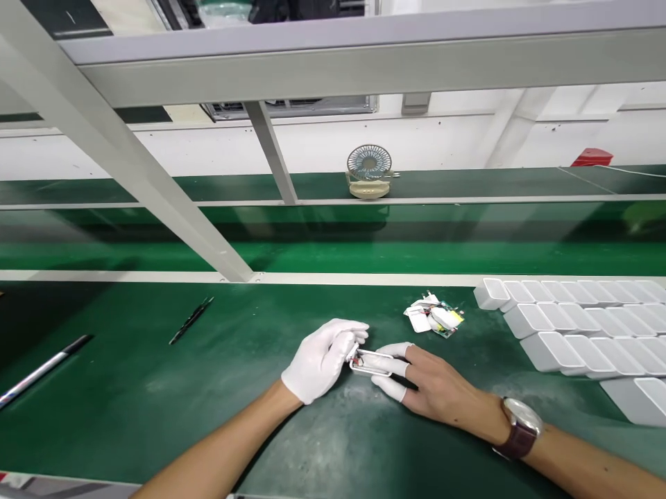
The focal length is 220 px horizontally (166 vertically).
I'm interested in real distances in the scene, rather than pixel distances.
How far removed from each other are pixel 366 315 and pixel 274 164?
635 mm

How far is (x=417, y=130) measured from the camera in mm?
1832

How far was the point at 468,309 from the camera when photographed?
1.292 feet

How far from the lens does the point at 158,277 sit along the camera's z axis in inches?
22.86

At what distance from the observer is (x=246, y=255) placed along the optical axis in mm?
614

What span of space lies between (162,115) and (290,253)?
100.96 inches

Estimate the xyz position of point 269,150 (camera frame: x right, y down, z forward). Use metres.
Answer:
(-0.180, -0.376, 0.648)

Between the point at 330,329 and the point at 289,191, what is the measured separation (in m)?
0.64

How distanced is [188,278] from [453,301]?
0.60 meters

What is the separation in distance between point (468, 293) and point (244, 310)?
18.04 inches

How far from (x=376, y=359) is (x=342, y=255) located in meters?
0.34

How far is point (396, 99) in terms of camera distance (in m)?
1.65

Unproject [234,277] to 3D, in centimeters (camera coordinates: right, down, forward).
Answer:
(-21.0, 8.1, 49.3)

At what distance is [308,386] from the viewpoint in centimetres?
26.3

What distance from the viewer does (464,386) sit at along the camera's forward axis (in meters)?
0.25

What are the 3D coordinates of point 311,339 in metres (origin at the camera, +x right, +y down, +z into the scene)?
(-0.027, 0.160, 0.295)

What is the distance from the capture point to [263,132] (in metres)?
0.61

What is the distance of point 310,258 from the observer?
0.56 m
